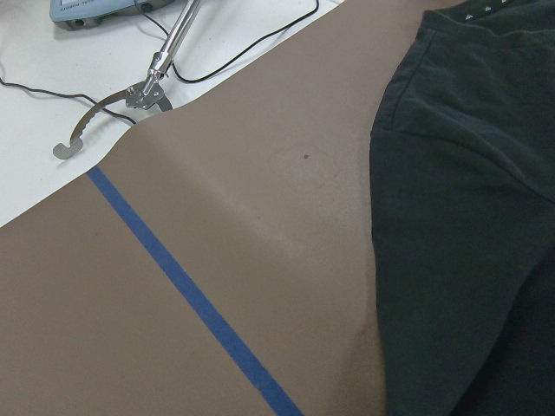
[request] Can you tell how far point 485,178 is from the camera?
[reply] Around 250 mm
[request] Can you tell how far point 242,212 is from the camera?
[reply] Around 270 mm
[request] Can you tell how far point 192,204 is from the camera?
[reply] Around 280 mm
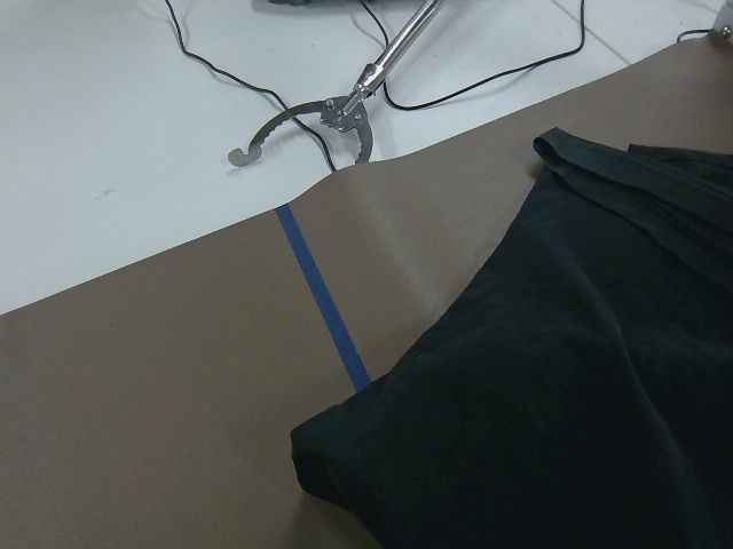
[request] Can you tell how far point 78,221 is from the camera?
[reply] Around 525 mm
[request] Can you tell how far point 365,450 is from the camera?
[reply] Around 242 mm
[request] Can you tell how far point 630,166 is from the camera?
[reply] Around 345 mm
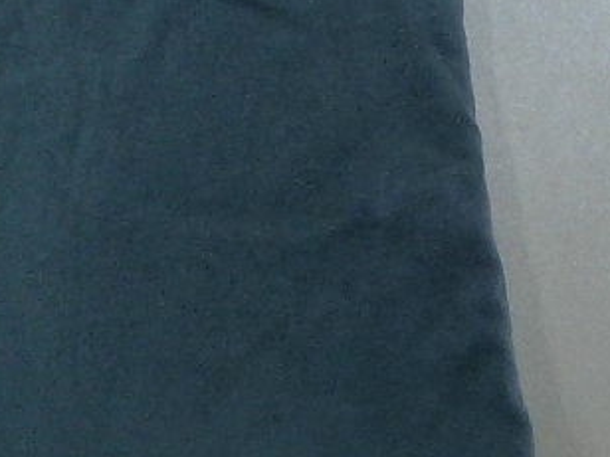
[request] Can you tell how far point 553,216 is from the camera?
[reply] Around 279 mm
[request] Can you tell how far point 355,394 is from the camera?
[reply] Around 271 mm
[request] Can you tell how far point 333,432 is from the camera?
[reply] Around 268 mm
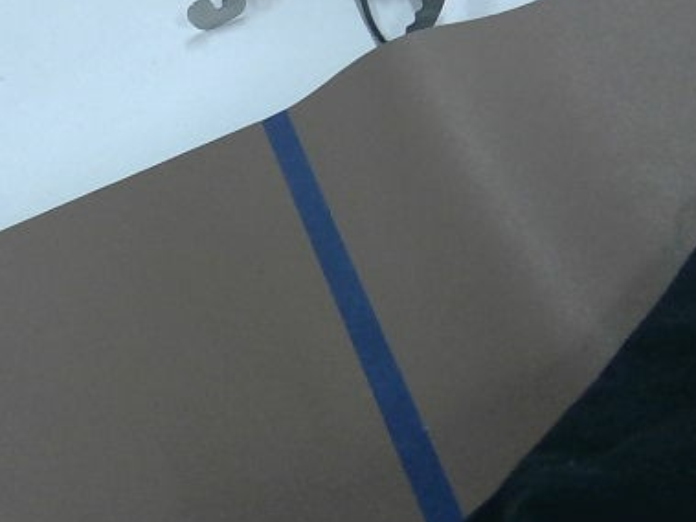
[request] Can you tell how far point 50,456 is from the camera?
[reply] Around 270 mm
[request] Can you tell how far point 302,392 is from the camera?
[reply] Around 264 mm
[request] Can you tell how far point 594,74 is from the camera?
[reply] Around 296 mm
